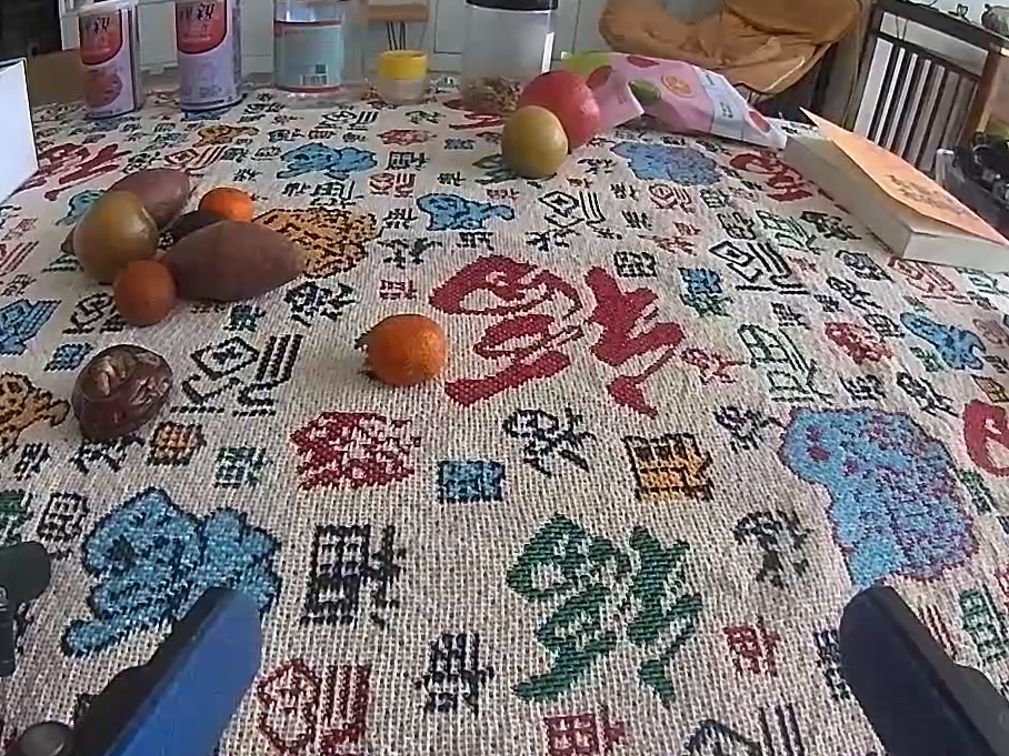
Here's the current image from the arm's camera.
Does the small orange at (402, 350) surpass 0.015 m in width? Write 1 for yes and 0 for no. 1
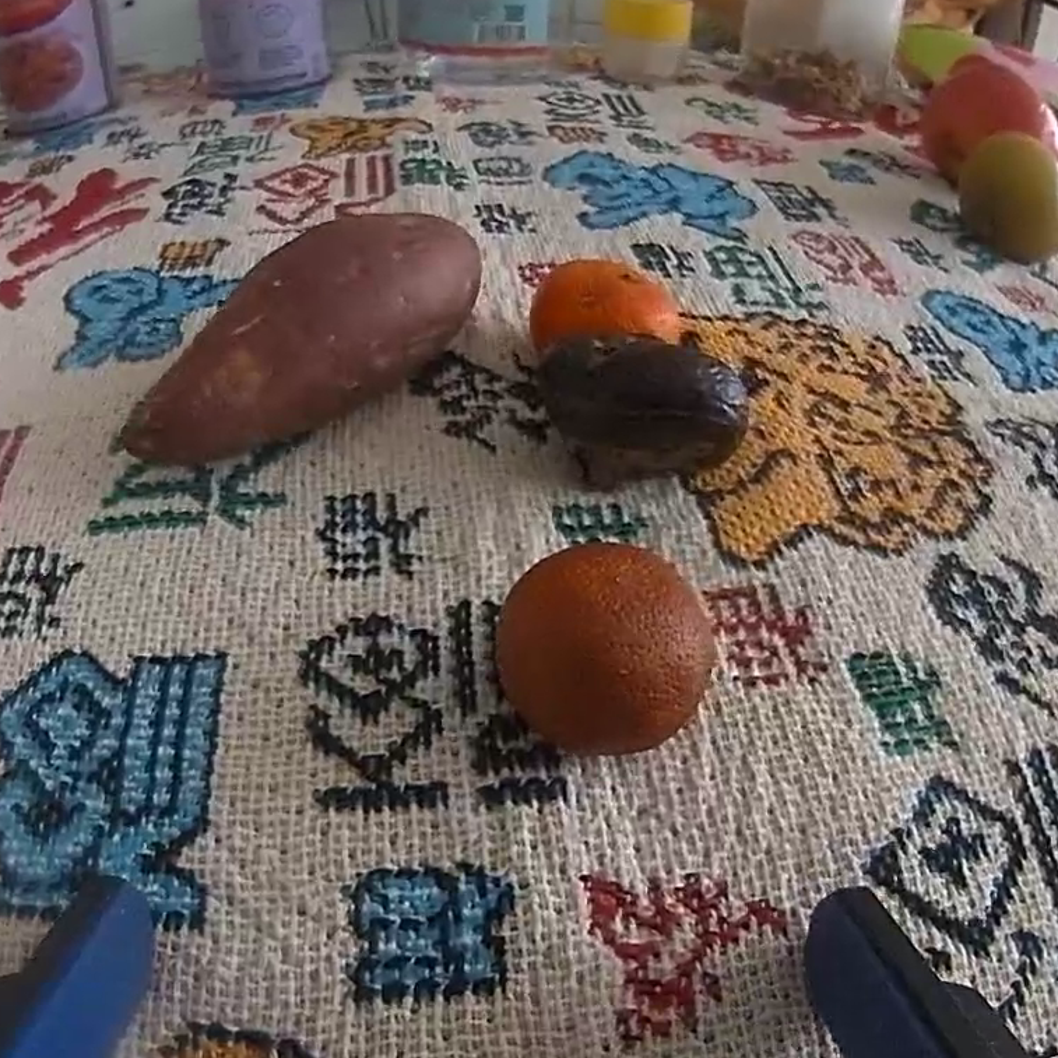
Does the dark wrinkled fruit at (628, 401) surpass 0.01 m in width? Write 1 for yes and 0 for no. 1
